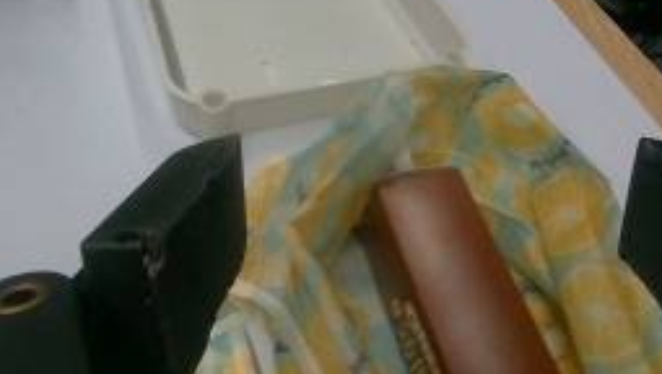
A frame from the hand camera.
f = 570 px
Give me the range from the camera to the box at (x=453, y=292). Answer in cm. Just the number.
25.3
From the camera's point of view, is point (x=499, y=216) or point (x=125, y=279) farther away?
point (x=499, y=216)
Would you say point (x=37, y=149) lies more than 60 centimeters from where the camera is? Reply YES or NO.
NO
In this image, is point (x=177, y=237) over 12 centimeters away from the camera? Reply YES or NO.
NO
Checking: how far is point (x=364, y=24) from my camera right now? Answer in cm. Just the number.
43.3
